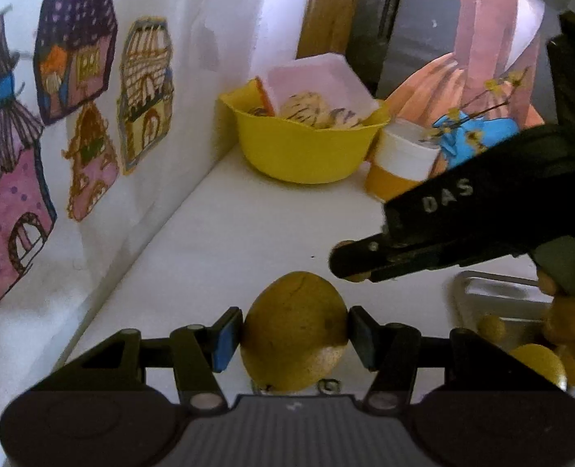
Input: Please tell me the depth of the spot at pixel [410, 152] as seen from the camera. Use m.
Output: Its depth is about 0.343 m.
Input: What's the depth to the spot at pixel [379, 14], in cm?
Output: I'd say 52.7 cm.
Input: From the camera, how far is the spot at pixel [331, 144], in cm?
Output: Close to 31.6 cm.
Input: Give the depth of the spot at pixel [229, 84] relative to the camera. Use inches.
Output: The camera is 14.4 in from the spot at pixel [229, 84].
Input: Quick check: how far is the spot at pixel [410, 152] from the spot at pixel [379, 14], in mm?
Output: Roughly 438 mm in a straight line.
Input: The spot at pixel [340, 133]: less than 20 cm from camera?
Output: no
